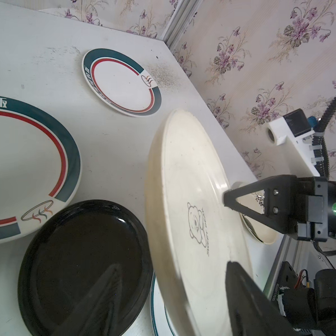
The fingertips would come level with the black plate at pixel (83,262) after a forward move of 9.7 cm.
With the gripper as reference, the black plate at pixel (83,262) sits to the left.
